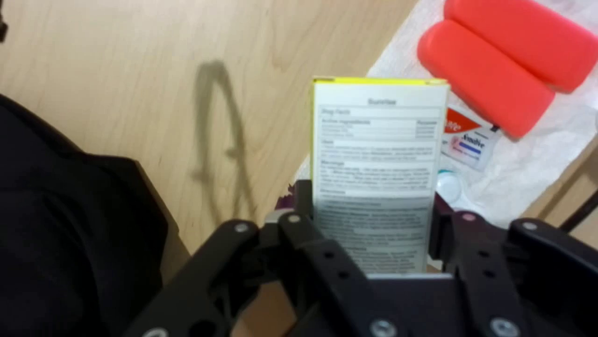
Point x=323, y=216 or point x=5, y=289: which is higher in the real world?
point x=323, y=216

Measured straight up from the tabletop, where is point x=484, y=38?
0.7 inches

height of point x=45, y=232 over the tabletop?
2.6 inches

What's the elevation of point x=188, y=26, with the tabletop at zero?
0.0 inches

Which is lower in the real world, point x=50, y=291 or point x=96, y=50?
point x=96, y=50

